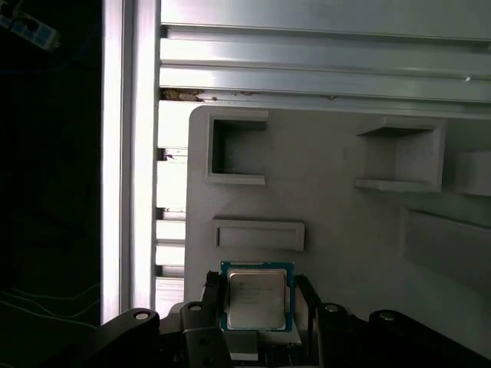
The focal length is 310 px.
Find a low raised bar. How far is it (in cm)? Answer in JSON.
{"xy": [258, 234], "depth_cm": 19.0}
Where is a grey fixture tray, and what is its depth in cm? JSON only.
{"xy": [345, 230], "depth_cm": 19.9}
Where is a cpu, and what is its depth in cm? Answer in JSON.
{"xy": [258, 297], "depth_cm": 15.4}
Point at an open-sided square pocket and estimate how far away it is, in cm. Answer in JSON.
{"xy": [236, 152], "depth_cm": 19.6}
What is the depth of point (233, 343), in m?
0.191
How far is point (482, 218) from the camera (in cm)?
20.1
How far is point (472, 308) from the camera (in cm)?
20.6
